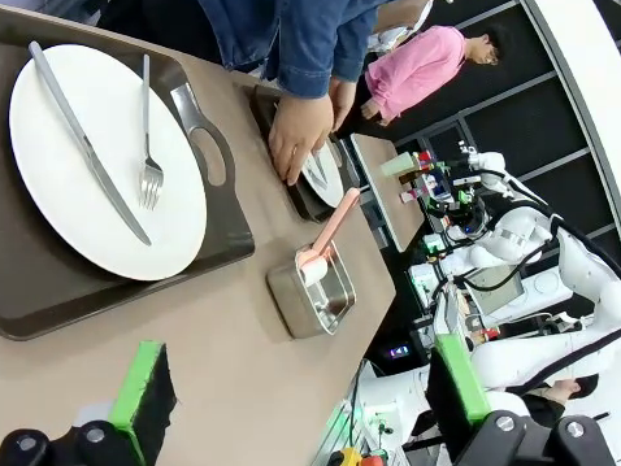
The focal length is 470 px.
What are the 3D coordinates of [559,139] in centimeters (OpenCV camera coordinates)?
(226.2, -82.9, 382.0)

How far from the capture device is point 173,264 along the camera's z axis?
0.447 metres

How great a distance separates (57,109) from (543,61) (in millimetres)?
4334

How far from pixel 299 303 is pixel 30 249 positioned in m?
0.371

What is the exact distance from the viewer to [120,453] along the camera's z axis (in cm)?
8.8

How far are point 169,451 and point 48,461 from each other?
326 mm

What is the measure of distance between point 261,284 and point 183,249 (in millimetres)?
181

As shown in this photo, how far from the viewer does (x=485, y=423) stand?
9.9 cm

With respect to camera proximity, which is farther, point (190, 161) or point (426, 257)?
point (426, 257)

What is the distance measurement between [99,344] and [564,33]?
4229 mm

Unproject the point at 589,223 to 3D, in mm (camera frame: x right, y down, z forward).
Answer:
(2568, -67, 3833)

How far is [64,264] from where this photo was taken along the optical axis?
1.135 ft

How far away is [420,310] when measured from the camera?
7.118ft

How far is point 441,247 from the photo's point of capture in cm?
287.0

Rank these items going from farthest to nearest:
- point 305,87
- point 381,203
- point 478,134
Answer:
point 478,134 → point 381,203 → point 305,87

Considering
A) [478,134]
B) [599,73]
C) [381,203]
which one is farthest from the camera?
[478,134]

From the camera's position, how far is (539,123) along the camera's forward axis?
3.864m

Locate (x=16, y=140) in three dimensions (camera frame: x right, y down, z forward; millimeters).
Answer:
(-232, -72, 318)

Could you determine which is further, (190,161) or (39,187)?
(190,161)

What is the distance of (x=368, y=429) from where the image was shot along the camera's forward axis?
1.078 m

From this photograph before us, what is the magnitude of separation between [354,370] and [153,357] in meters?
0.715

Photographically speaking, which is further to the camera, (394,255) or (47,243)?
(394,255)

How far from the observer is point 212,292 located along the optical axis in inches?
20.67
